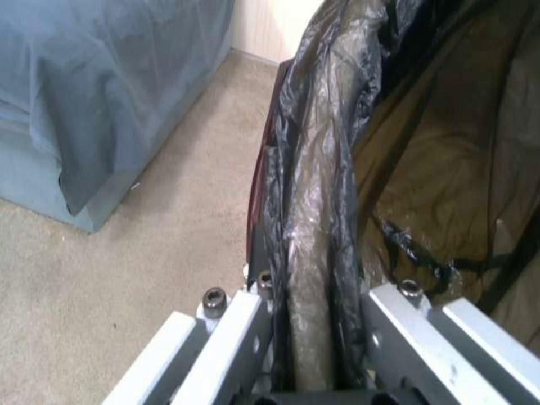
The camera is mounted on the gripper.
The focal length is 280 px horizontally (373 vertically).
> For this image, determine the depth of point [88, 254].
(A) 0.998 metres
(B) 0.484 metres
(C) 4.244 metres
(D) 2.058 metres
B
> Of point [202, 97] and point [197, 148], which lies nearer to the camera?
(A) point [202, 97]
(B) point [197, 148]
B
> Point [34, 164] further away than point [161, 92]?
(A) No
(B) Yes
A
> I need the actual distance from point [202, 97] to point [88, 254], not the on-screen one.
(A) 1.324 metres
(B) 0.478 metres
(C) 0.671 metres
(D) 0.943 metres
B
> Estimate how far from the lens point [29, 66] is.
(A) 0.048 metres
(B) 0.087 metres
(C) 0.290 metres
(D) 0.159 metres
C
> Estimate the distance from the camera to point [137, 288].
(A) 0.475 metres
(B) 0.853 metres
A
